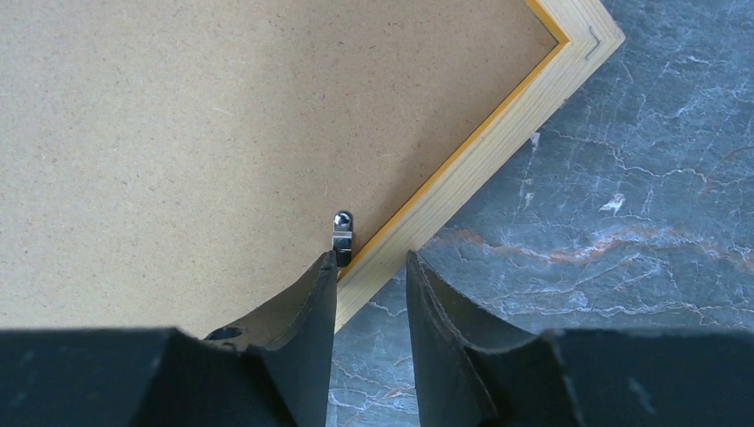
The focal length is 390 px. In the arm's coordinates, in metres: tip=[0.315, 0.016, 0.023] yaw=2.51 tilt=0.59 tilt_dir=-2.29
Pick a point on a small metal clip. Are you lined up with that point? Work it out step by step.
Small metal clip: pixel (341, 229)
Going straight down, the gripper lands at: (371, 250)
Gap right in the picture: about -0.011 m
Gap up in the picture: about 0.009 m
Picture right, in the arm's axes = (cos(yaw), sin(yaw)) = (cos(2.51), sin(2.51)) = (-0.807, 0.590)
Picture up, in the arm's axes = (-sin(yaw), cos(yaw)) = (-0.590, -0.807)
Move = gap right * picture right + gap up * picture up = -0.011 * (-0.807, 0.590) + 0.009 * (-0.590, -0.807) = (0.004, -0.014) m
New position = tip + move = (0.315, 0.016) + (0.004, -0.014) = (0.319, 0.002) m
Length of the move = sqrt(0.004^2 + (-0.014)^2) = 0.015 m
Lined up (within 0.02 m)? 0.015 < 0.02, so yes
